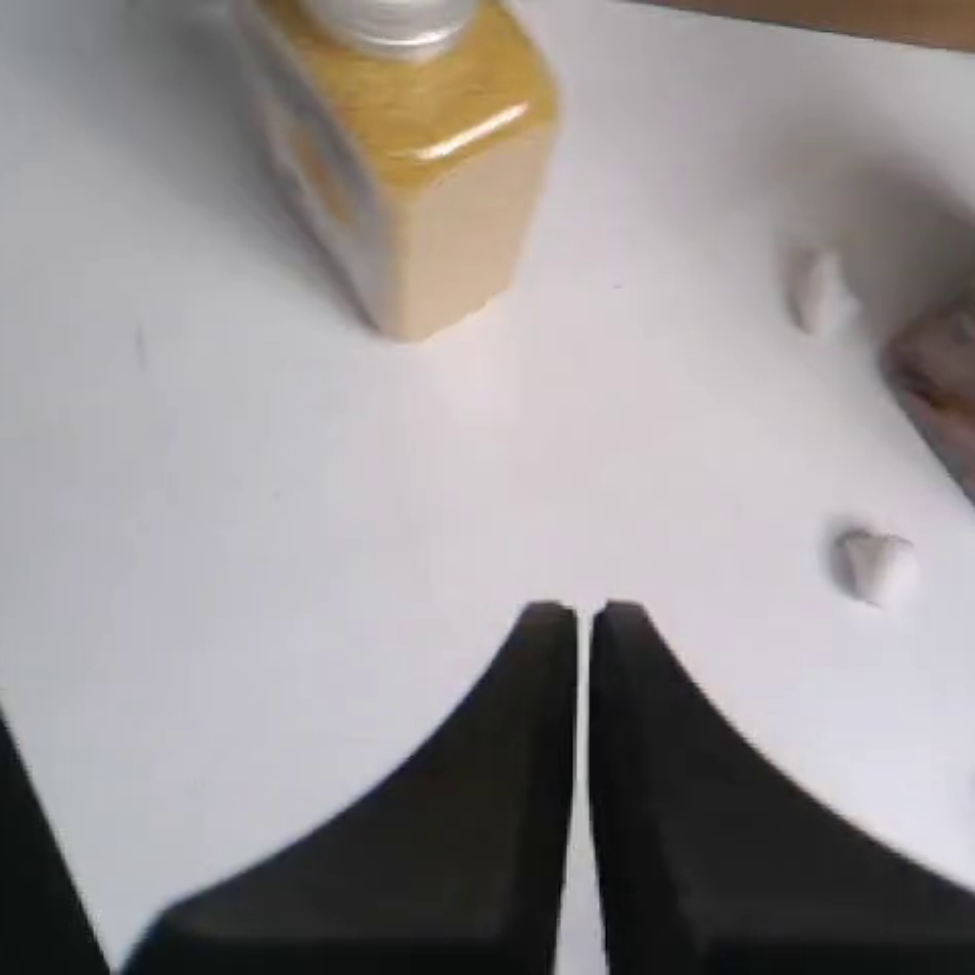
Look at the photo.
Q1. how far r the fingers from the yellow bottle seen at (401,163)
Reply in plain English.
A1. The straight-line distance between the gripper tips and the yellow bottle seen at (401,163) is 17 cm.

